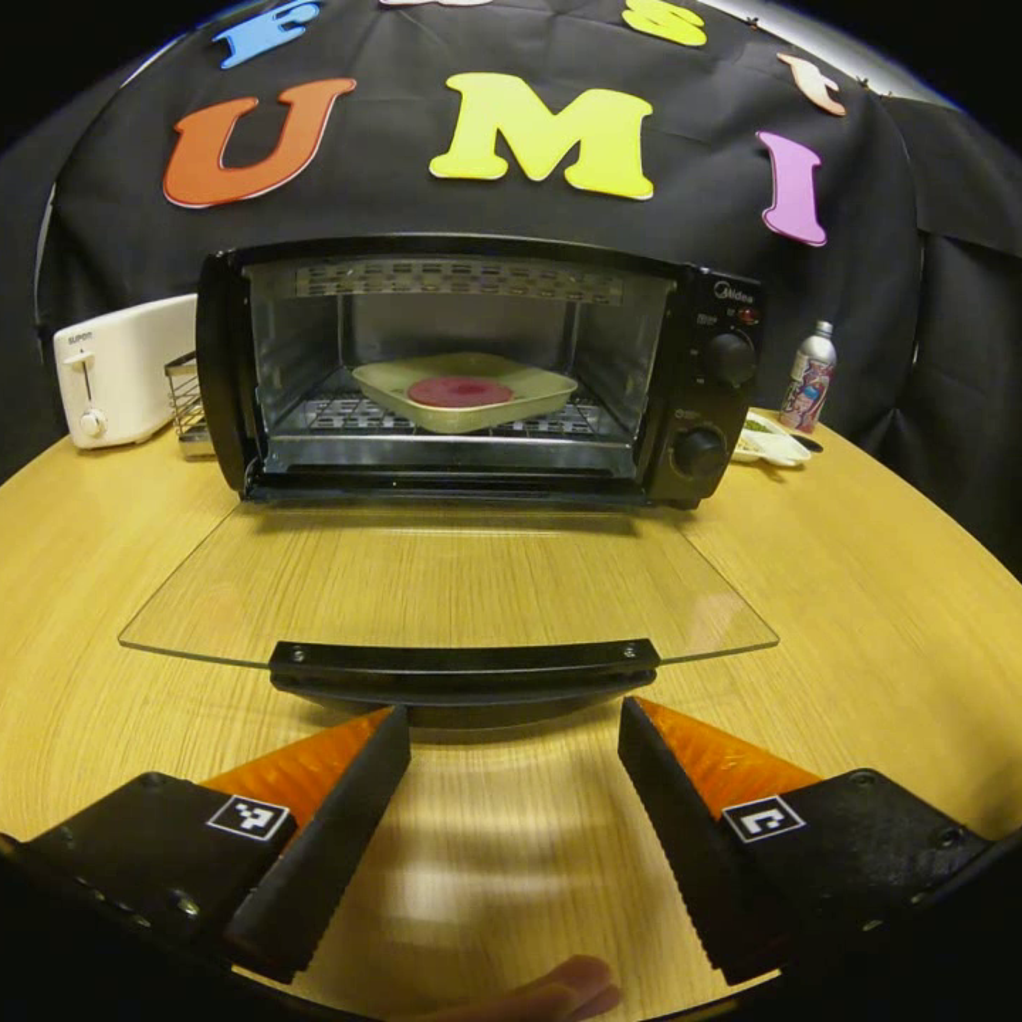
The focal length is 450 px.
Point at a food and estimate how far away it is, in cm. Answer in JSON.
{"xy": [442, 392], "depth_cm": 29.9}
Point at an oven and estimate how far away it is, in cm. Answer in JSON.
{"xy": [548, 395], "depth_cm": 31.4}
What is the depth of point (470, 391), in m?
0.31
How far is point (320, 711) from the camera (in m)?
0.15
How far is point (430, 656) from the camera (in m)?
0.14
